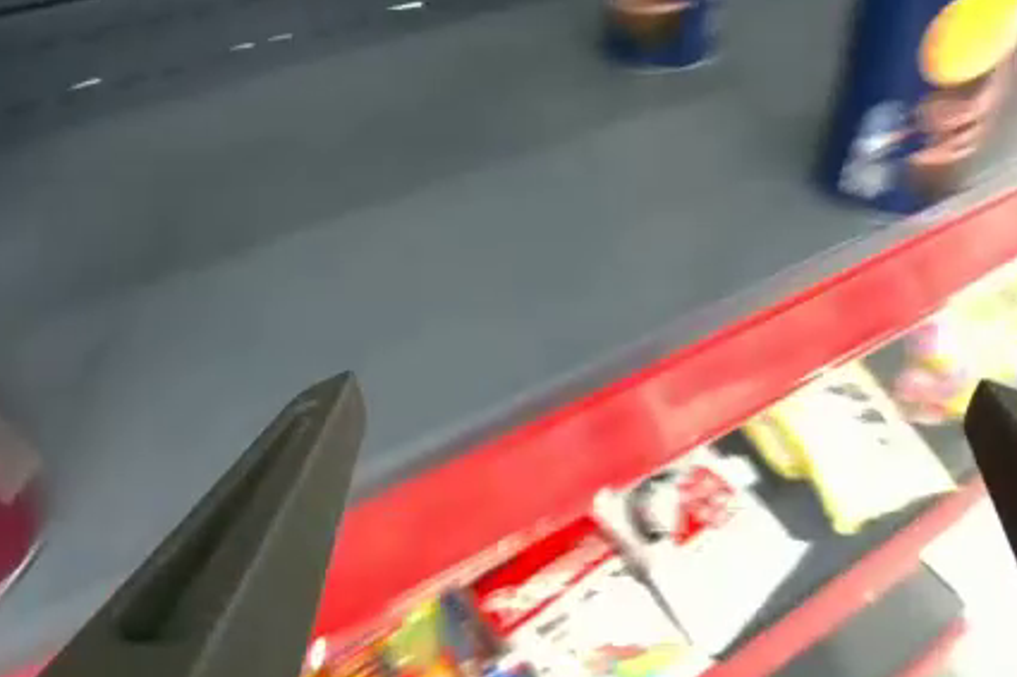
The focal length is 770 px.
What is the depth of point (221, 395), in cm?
26.0
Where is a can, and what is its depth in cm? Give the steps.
Pixel: (934, 44)
Edges: (844, 63), (994, 113)
Size in pixels = √((994 − 844)² + (113 − 63)²) = 158 px
Actual size ≈ 6.5 cm
Depth = focal length × actual size / size in pixels = 770 × 6.5 / 158 = 31.7 cm
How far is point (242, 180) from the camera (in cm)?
34.7
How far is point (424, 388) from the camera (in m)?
0.262
